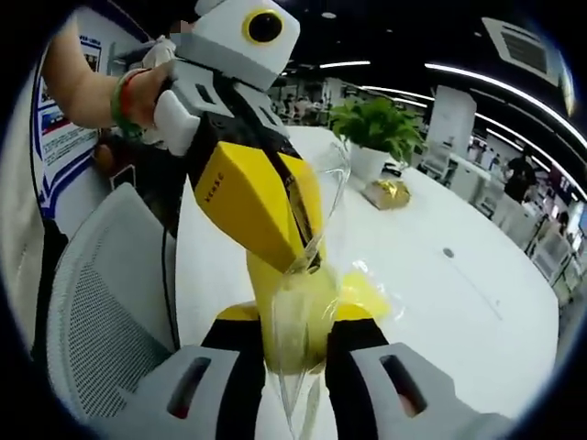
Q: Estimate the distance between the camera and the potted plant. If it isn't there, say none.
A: 0.55 metres
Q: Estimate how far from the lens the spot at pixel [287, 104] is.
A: 4.87 metres
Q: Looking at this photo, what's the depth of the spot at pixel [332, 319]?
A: 0.08 metres
